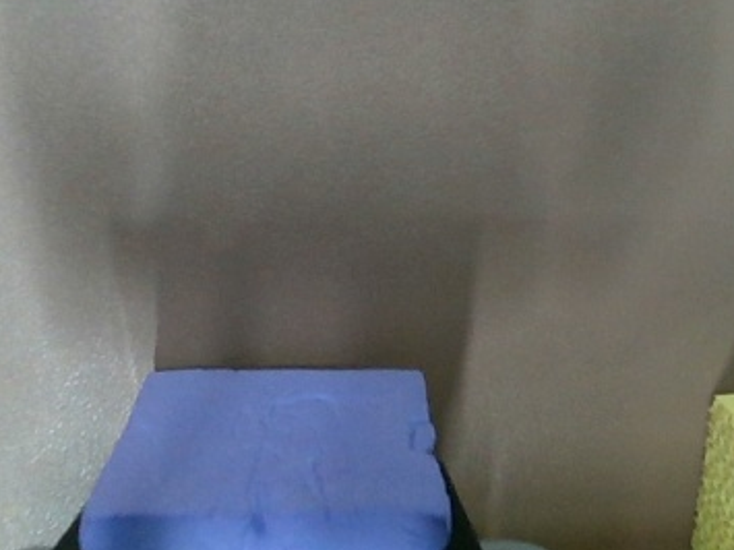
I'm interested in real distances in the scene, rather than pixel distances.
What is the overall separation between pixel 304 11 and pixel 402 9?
0.020 meters

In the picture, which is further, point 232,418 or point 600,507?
point 600,507

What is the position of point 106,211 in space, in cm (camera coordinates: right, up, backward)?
(-5.4, 1.3, -16.4)

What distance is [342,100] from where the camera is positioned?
0.538 feet

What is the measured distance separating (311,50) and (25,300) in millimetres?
80

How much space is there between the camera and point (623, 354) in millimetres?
193

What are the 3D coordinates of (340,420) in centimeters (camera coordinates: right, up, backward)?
(-0.5, -2.6, -14.8)

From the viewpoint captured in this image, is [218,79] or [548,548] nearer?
[218,79]

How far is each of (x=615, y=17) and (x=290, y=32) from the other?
0.069 metres

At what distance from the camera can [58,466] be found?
181 millimetres

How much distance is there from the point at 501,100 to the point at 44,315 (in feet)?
0.353

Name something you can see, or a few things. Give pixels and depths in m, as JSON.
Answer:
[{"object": "purple block", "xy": [265, 470], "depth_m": 0.129}]

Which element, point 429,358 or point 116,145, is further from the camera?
point 429,358

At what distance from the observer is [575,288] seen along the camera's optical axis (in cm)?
18.6

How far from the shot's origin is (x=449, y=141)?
170 mm

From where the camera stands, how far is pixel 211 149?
0.163 meters

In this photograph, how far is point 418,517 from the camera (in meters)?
0.120

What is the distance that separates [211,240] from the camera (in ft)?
0.553
